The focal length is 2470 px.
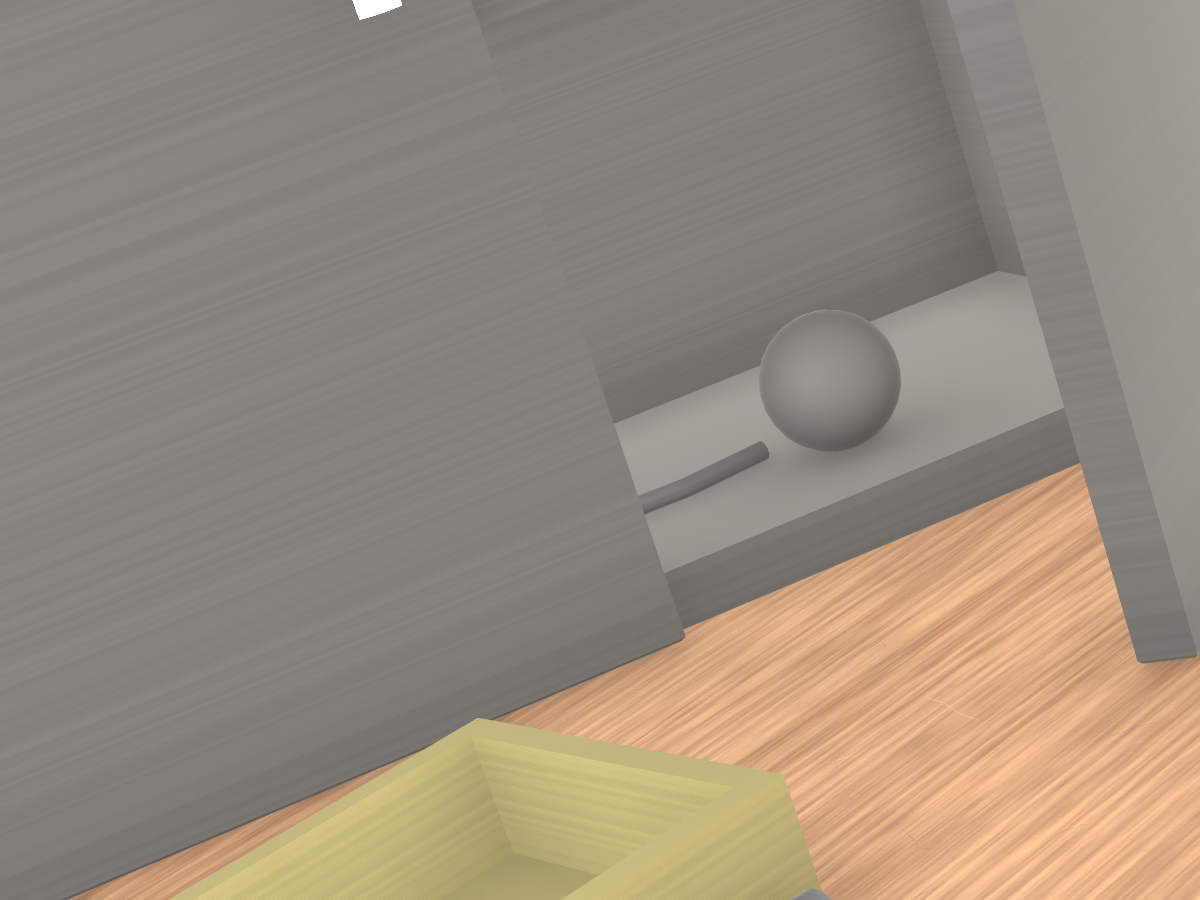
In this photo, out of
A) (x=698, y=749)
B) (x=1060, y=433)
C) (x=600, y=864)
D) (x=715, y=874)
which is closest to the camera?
(x=715, y=874)

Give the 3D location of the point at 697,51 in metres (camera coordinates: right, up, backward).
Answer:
(0.034, 0.139, -0.860)

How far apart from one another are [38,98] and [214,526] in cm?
11.7

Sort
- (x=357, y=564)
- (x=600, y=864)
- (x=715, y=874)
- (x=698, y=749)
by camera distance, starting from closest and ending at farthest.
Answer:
(x=715, y=874) → (x=600, y=864) → (x=698, y=749) → (x=357, y=564)

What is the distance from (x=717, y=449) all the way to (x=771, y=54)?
0.517 ft

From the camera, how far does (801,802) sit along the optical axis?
1.829 feet

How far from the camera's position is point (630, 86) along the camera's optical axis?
2.805ft

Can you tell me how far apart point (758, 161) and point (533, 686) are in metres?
0.272

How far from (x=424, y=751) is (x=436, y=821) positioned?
1.6 cm

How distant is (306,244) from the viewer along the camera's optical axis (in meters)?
0.633

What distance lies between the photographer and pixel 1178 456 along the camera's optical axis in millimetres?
568

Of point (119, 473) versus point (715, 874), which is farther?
point (119, 473)

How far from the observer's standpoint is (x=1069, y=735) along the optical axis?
545 millimetres

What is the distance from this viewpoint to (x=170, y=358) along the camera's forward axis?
0.628 meters

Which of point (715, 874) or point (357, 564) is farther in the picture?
point (357, 564)

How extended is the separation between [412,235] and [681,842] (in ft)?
0.727

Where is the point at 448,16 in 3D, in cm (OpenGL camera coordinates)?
(-3.9, 11.1, -63.4)

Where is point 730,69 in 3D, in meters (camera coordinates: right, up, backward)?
(0.046, 0.133, -0.864)

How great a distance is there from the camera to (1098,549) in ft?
2.130

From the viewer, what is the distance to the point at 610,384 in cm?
87.0

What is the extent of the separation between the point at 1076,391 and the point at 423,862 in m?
0.181

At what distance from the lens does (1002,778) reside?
1.757 ft

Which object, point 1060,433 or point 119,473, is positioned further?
point 1060,433
